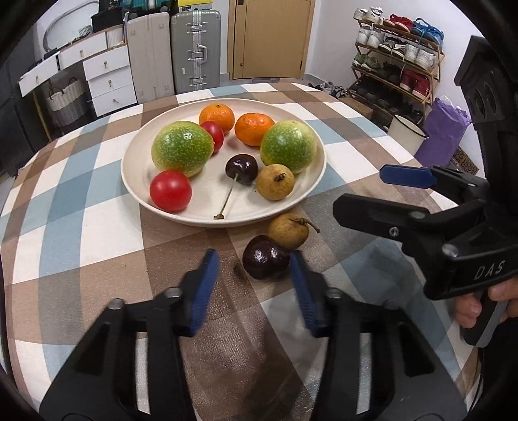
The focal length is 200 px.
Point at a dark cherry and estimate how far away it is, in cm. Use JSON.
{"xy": [243, 164], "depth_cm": 15.7}
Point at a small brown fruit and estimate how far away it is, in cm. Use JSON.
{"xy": [275, 180], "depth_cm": 14.3}
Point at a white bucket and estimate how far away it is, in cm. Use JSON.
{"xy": [403, 130], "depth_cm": 81.0}
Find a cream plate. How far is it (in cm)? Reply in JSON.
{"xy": [247, 206], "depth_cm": 15.7}
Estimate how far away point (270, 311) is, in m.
0.110
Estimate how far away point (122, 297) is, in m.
0.103
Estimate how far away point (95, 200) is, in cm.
15.2
